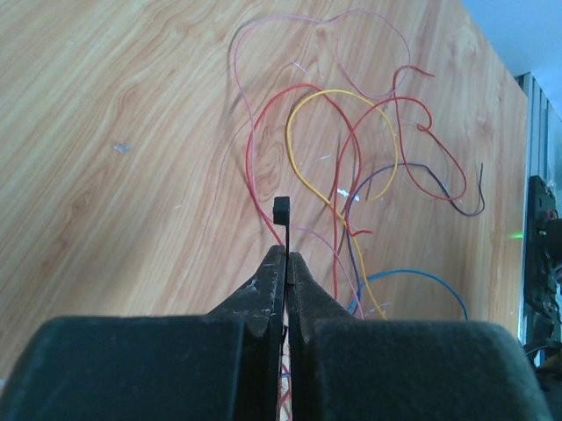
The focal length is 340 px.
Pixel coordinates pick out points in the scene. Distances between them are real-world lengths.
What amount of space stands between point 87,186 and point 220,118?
87mm

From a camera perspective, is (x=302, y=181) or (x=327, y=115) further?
(x=327, y=115)

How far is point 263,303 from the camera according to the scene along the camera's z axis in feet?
0.287

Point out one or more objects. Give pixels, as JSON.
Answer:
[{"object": "zip tie", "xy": [281, 211]}]

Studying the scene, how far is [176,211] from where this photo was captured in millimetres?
186

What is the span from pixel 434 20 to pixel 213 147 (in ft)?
1.163

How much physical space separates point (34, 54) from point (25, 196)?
6.8cm

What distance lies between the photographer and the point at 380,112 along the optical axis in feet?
1.017

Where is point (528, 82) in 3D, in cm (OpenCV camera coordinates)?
(42.3, -22.9, 59.2)

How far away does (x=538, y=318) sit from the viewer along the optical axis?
42.9 cm

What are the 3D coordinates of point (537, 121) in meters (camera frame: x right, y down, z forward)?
(0.427, -0.157, 0.575)

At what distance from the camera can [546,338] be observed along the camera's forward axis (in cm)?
42.0

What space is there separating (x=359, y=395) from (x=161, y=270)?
0.534ft

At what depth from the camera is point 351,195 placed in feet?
0.882

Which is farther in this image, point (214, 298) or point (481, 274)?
point (481, 274)

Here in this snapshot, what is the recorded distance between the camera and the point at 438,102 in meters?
0.377

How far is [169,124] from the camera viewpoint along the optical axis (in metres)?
0.192

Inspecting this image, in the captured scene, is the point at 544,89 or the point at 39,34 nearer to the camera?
the point at 39,34
